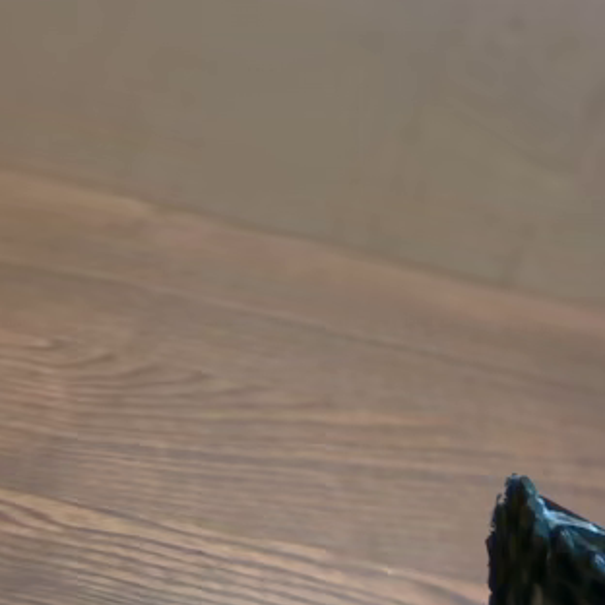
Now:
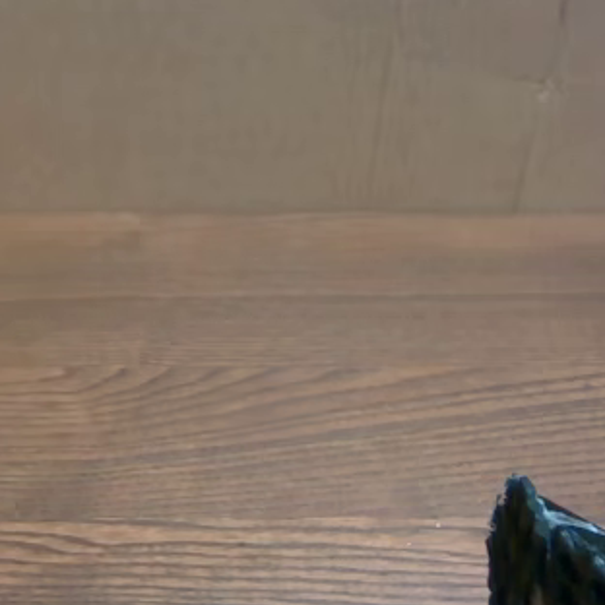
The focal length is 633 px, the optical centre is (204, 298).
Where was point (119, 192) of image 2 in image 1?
[131, 179]
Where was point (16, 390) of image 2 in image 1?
out of view
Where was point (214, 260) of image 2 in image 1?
[213, 267]
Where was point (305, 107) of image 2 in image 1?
[332, 140]
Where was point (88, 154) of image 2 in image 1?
[110, 134]
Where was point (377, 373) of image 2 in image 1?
[353, 413]
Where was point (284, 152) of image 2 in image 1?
[301, 178]
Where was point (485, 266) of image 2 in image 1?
[469, 333]
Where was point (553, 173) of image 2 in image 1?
[548, 259]
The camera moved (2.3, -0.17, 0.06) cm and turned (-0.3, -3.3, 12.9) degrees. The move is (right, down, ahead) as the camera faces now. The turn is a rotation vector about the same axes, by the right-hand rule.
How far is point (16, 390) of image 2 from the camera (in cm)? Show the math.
In image 1: out of view, so can't triangulate
Depth ≈ 38.3 cm
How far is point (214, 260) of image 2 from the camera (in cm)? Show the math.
In image 1: (213, 267)
Lens distortion: small
Corrected for the turn = (213, 267) rotated by (0.3, 3.3, -12.9) degrees = (242, 258)
Shift in x = 242 - 214 = 28 px
Pixels from centre = 242 - 204 = 38 px
Depth = (focal length * move right - pixels from centre * move ahead) / shift = (633 * 2.3 - 38 * 0.06) / 28 = (1455.9 - 2.28) / 28 = 1453.62 / 28 = 51.9 cm
